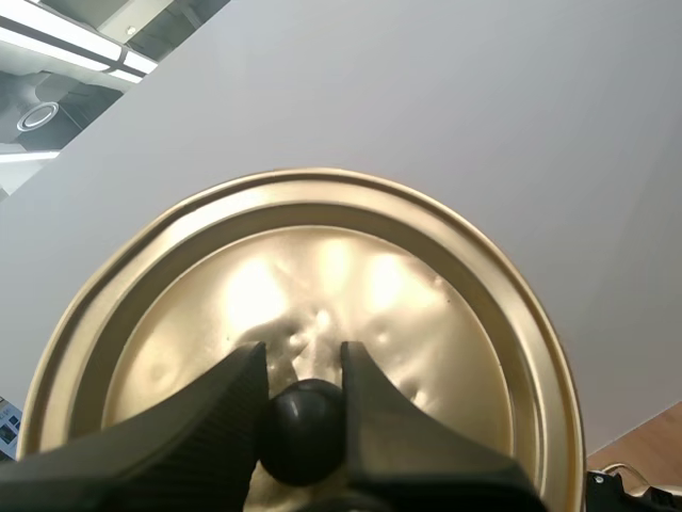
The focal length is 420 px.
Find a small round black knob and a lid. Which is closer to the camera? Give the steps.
Small round black knob: at (302, 424), depth ≈ 11.3 cm
Lid: at (302, 260), depth ≈ 15.1 cm
Compare the depths: 11.3 < 15.1
Closer: small round black knob
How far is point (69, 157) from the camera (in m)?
0.441
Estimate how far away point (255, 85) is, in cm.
44.0
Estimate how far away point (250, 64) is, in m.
0.434
